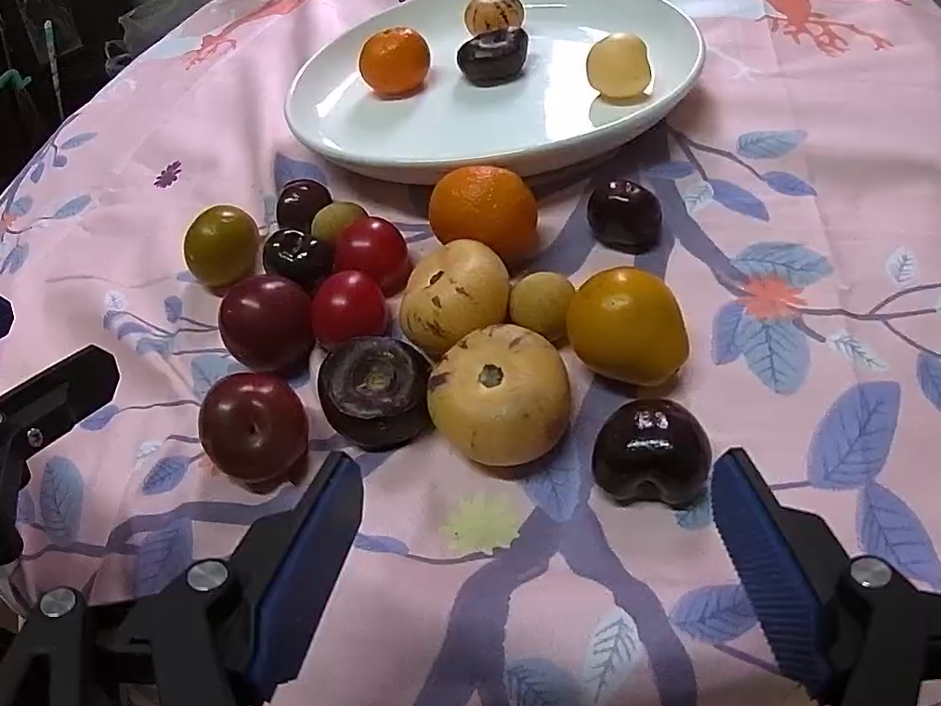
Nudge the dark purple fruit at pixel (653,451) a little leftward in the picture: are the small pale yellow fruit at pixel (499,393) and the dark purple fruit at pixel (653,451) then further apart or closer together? closer together
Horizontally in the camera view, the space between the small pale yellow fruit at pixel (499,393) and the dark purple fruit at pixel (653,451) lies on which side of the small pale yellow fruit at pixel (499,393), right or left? right
